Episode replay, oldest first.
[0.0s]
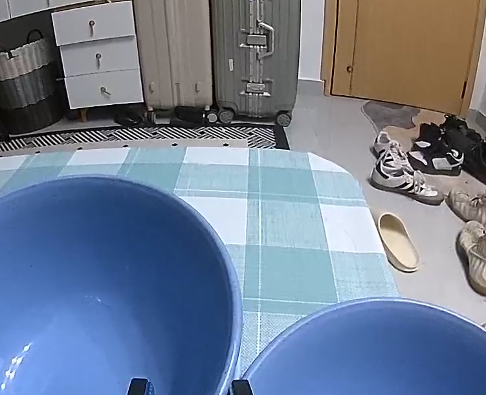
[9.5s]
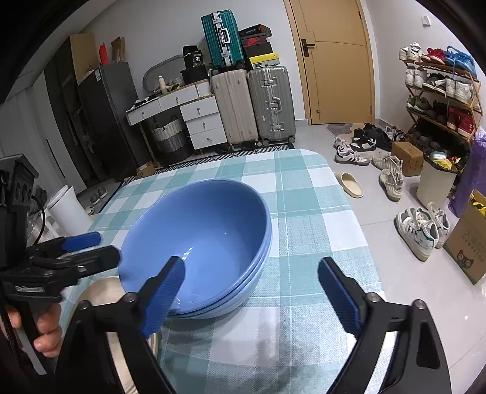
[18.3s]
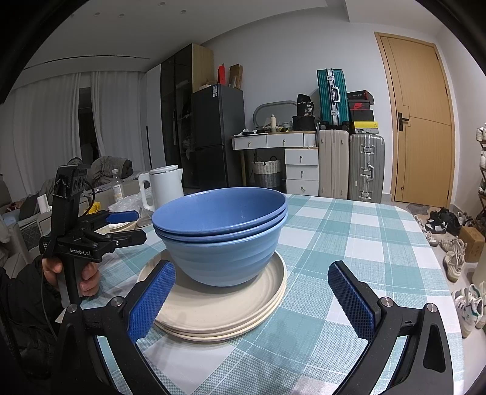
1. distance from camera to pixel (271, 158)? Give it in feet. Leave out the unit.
7.6
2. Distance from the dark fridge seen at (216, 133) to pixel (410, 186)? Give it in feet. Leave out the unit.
8.9
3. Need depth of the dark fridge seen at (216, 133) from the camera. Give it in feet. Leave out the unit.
7.6
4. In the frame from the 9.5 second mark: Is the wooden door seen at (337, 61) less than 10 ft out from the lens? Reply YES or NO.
YES
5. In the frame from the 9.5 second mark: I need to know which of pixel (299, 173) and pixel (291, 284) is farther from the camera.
pixel (299, 173)
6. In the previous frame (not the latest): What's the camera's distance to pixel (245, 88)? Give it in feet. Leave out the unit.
4.8
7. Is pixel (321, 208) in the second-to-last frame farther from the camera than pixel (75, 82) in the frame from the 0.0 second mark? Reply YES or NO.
NO
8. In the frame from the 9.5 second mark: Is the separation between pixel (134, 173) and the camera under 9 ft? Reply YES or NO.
YES
